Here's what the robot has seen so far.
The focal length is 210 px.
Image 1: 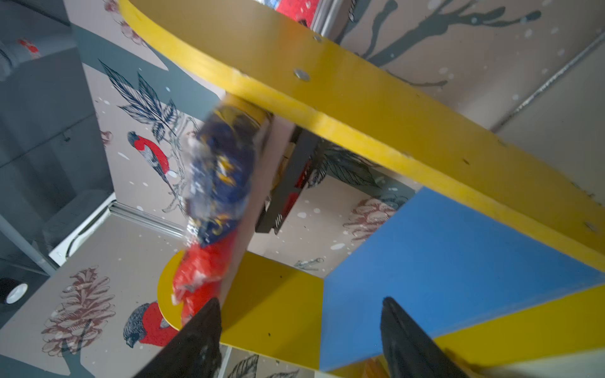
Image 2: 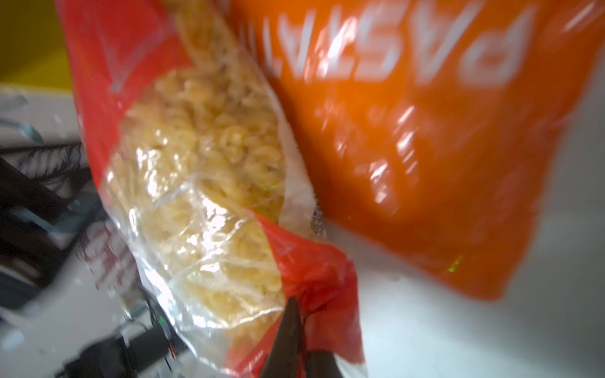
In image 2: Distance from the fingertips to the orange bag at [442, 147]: 8.2 cm.
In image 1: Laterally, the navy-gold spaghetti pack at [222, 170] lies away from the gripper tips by 3.5 cm left.
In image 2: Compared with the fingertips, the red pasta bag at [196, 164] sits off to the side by 4.1 cm left.
